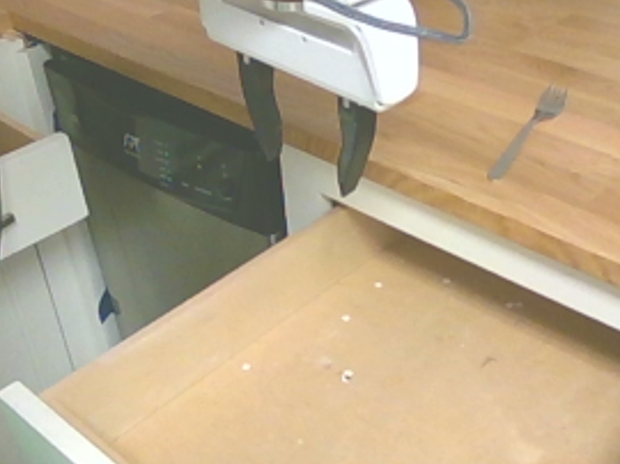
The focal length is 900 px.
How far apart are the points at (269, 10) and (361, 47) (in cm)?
9.3
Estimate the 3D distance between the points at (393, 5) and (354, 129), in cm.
10.6
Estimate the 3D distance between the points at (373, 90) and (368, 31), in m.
0.047
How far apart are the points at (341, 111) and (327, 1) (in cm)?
9.5
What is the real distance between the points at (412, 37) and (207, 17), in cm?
18.9
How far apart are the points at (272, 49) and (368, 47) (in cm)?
10.9
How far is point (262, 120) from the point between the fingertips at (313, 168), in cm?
5.7
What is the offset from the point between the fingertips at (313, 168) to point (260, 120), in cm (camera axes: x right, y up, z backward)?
-4.3, 3.9, -0.1
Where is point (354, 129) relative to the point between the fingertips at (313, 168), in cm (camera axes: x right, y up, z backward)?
3.8, 2.7, 7.3
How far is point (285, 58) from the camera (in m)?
0.662
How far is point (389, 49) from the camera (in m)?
0.593
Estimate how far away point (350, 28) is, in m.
0.606
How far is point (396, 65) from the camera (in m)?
0.602
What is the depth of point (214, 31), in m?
0.706
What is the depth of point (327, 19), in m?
0.617
